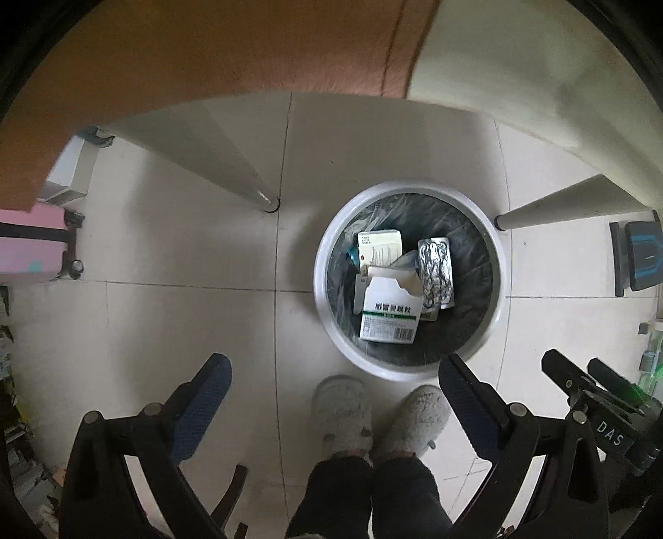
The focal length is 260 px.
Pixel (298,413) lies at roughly 0.608 m from the camera.
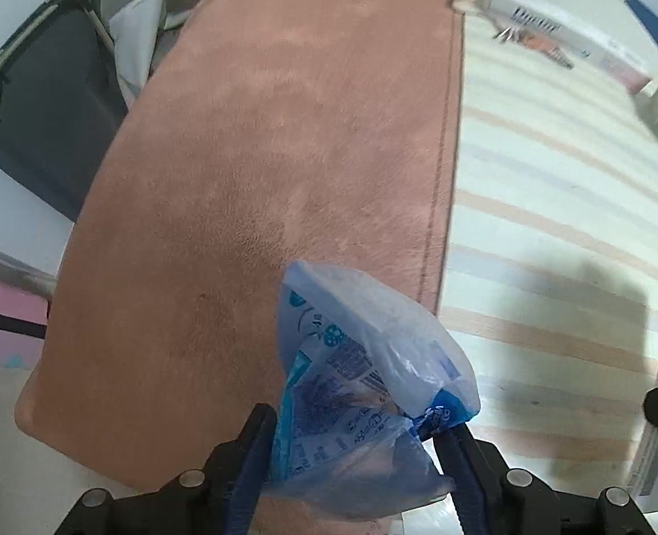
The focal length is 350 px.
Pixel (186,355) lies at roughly 0.210 m from the camera.
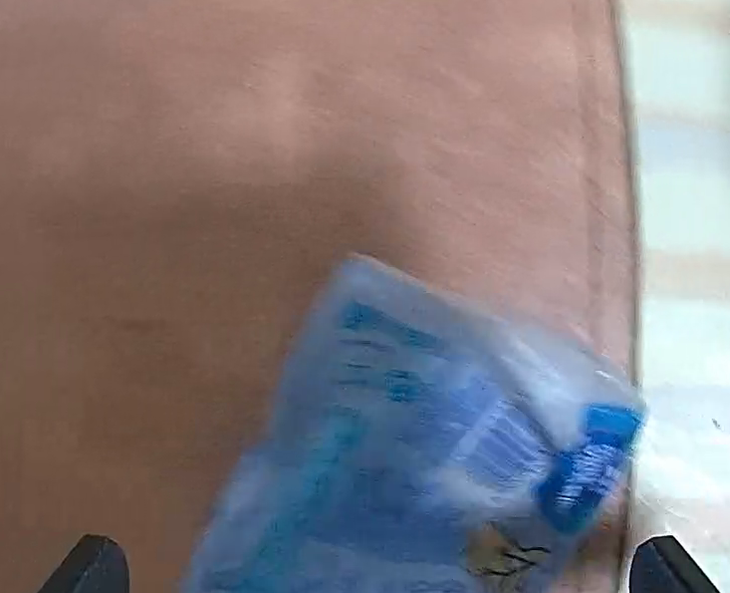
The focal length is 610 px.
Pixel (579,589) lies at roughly 0.149 m from the camera.
